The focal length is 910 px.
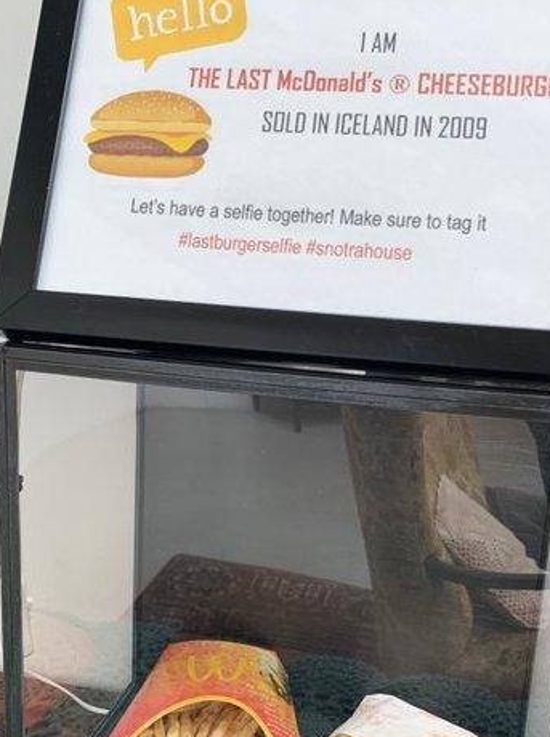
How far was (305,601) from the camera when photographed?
0.77 meters

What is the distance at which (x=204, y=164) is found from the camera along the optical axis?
0.59 m

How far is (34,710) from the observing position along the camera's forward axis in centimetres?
69

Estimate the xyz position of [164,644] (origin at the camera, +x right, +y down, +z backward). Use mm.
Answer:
(-98, 245, -794)

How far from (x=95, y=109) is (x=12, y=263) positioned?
12cm

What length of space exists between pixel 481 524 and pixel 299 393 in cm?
17

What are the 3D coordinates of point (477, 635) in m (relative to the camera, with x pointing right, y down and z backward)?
(0.15, 0.20, -0.65)

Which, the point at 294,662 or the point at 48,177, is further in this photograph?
the point at 294,662

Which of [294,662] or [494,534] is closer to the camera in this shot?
[494,534]

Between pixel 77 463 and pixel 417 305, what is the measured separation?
320 millimetres

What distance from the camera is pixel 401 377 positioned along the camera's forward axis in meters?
0.55

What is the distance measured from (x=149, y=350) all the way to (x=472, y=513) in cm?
25

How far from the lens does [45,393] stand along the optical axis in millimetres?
641

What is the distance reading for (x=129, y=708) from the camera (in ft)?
2.44

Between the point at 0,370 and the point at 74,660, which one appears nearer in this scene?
the point at 0,370

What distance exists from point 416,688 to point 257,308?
35 cm

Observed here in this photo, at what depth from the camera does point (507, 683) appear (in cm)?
65

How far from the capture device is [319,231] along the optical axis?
22.4 inches

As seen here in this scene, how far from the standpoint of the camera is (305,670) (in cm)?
77

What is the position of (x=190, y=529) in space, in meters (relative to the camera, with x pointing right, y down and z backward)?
(-0.08, 0.15, -0.81)

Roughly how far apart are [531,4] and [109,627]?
22.6 inches
